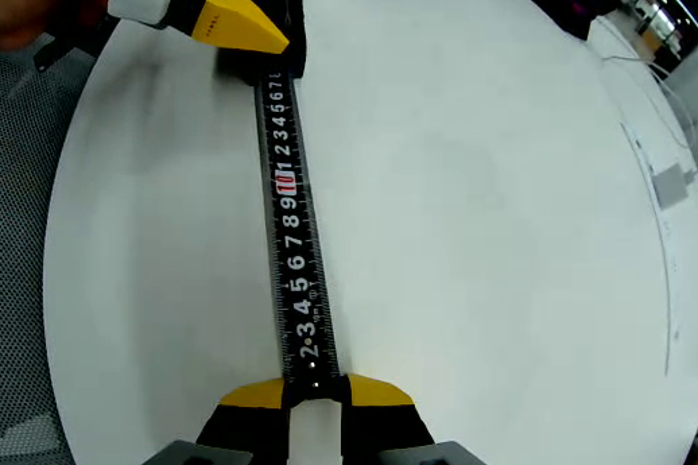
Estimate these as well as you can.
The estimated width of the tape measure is 2.1 centimeters.
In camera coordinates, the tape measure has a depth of 10.9 centimeters.
